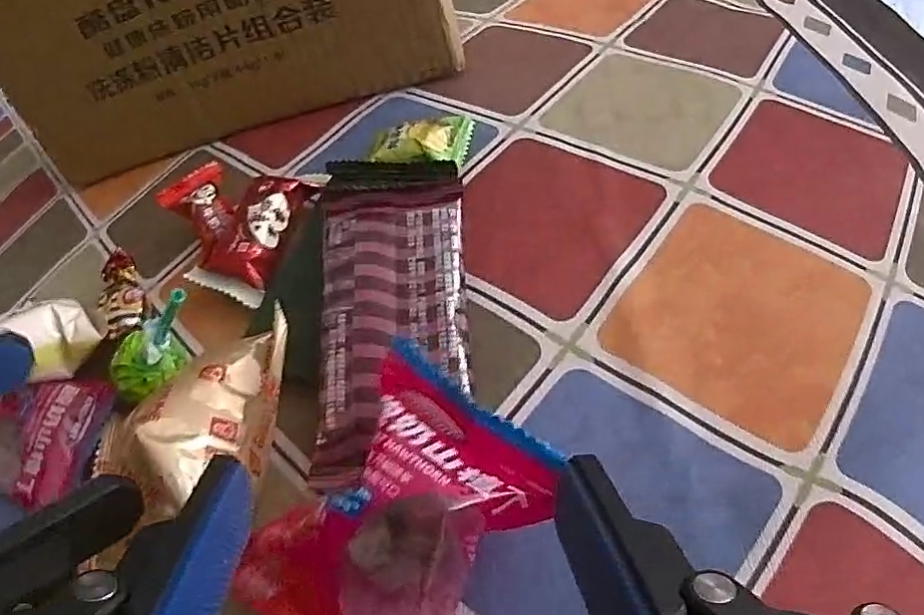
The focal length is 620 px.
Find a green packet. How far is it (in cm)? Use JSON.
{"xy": [420, 140], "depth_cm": 22.3}
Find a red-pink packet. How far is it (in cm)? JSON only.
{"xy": [395, 571], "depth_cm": 11.7}
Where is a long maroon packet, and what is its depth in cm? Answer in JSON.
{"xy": [390, 302], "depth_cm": 16.8}
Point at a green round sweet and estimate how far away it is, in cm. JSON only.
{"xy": [133, 365], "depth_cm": 18.0}
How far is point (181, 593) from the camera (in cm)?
7.6
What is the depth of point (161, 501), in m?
0.129
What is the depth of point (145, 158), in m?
0.305
